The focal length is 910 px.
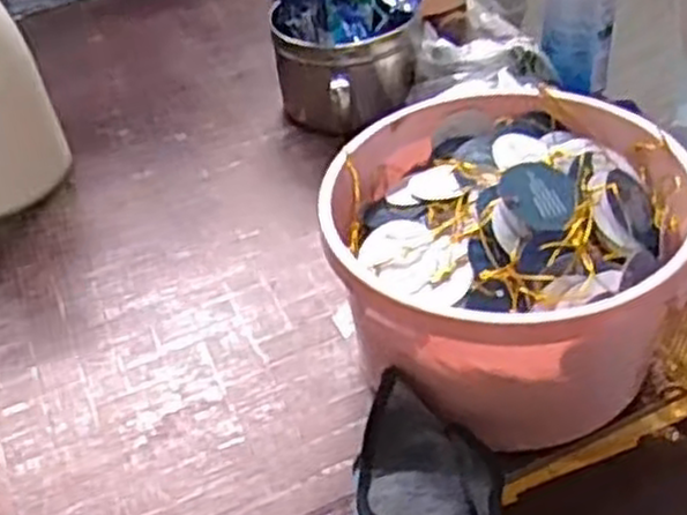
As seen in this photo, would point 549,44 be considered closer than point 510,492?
No

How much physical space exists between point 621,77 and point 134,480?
97.9 cm

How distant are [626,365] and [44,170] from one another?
0.53 meters

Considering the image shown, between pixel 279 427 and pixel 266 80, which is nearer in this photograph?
pixel 279 427

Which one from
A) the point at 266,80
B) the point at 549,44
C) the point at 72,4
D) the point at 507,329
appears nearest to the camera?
the point at 507,329

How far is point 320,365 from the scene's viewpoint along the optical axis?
0.64 metres

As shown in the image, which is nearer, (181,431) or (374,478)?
(374,478)

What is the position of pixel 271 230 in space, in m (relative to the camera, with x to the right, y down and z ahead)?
(-0.059, -0.023, 0.758)

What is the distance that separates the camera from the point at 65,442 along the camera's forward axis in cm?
60.5

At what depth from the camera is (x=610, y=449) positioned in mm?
564

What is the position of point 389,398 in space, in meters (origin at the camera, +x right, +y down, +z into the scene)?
(0.026, 0.081, 0.518)

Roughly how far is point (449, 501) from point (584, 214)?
0.18 metres

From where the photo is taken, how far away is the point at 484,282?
51.3 cm

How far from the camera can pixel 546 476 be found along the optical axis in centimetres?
55.5

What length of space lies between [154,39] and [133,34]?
1.27 inches

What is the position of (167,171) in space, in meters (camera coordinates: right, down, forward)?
(-0.160, -0.079, 0.837)

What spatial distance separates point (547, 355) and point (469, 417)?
0.07m

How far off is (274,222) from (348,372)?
0.19 metres

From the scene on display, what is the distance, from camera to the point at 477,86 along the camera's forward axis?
2.578 feet

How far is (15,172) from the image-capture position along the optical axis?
79.5 centimetres

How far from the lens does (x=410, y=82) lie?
0.83m

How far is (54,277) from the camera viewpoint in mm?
738

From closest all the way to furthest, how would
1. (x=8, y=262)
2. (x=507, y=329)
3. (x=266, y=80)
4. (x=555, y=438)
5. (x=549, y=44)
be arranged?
1. (x=507, y=329)
2. (x=555, y=438)
3. (x=8, y=262)
4. (x=549, y=44)
5. (x=266, y=80)
